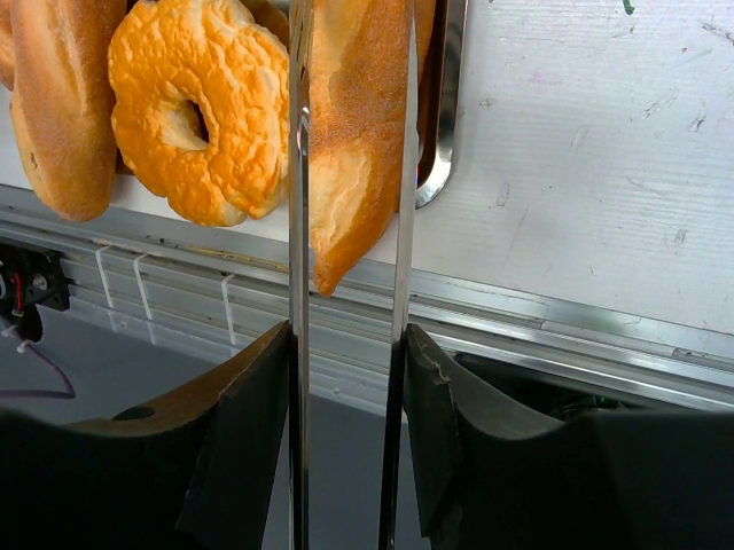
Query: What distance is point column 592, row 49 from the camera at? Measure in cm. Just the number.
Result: 21.4
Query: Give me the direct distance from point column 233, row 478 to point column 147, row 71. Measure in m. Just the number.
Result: 0.265
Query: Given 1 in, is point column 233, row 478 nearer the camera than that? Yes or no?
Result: No
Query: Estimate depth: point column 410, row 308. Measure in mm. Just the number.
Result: 331
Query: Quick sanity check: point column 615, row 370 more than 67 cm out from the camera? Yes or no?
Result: No
